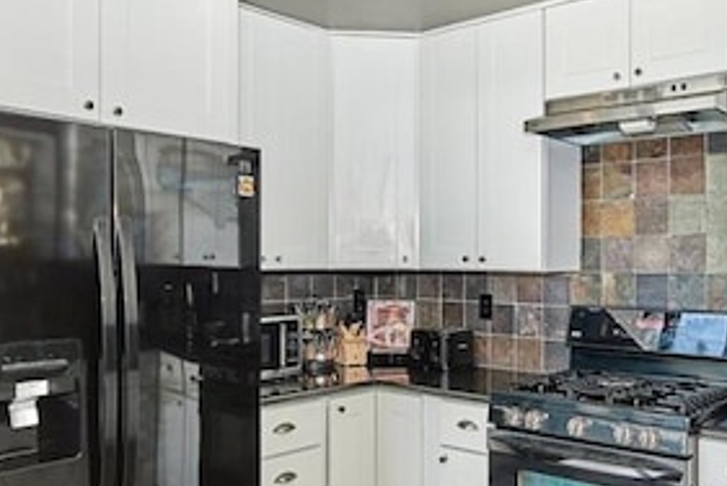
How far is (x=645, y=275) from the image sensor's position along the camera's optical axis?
10.0 feet

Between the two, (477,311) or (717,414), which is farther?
(477,311)

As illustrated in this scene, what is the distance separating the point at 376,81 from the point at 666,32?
1.35 meters

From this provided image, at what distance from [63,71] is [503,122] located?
5.51 feet

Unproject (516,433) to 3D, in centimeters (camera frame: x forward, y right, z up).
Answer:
(268, 56, -69)

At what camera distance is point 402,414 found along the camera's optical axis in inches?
126

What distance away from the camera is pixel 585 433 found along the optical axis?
8.11ft

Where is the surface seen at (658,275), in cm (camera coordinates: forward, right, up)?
(301, 121, -13)

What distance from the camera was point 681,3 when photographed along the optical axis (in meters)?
2.66

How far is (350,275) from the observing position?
12.9 ft

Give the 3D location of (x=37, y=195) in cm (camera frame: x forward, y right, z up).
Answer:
(213, -82, 12)

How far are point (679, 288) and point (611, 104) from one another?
801 millimetres

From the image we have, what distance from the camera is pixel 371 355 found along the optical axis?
378 centimetres

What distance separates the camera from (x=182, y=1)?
266 centimetres

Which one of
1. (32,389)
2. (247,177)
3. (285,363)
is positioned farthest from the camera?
(285,363)

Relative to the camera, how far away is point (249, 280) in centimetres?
266

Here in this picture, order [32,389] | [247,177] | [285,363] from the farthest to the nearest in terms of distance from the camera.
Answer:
[285,363] > [247,177] > [32,389]

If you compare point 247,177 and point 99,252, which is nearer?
point 99,252

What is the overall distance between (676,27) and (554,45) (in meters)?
0.51

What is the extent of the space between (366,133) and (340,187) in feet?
0.91

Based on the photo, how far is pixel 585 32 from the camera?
2943 millimetres

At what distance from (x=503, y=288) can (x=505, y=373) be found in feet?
1.35

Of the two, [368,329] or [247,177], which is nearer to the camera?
[247,177]
